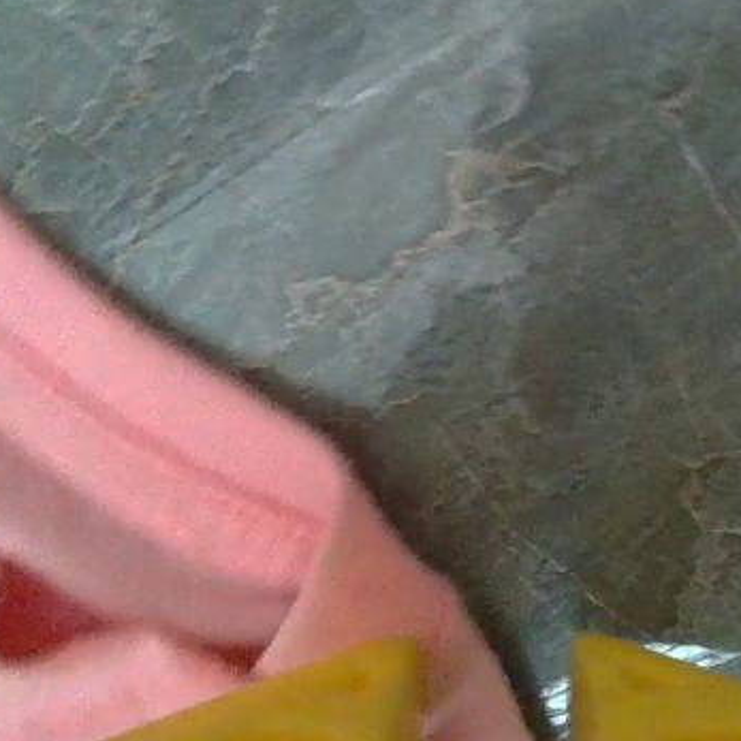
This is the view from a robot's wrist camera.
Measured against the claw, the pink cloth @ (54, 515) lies left.
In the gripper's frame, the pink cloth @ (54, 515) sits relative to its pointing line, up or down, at one centimetre up.
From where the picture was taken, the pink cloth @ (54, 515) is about ten centimetres away.
